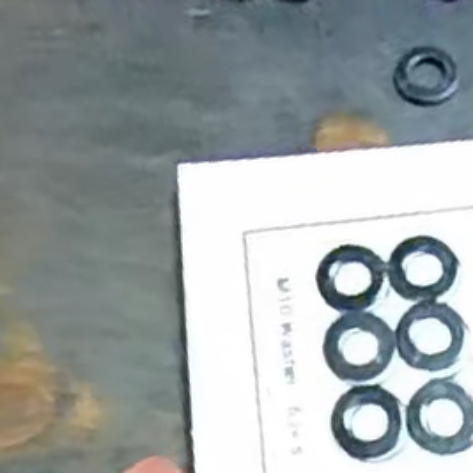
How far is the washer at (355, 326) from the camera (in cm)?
32.2
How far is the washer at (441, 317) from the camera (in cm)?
32.2
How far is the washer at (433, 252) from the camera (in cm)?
32.9
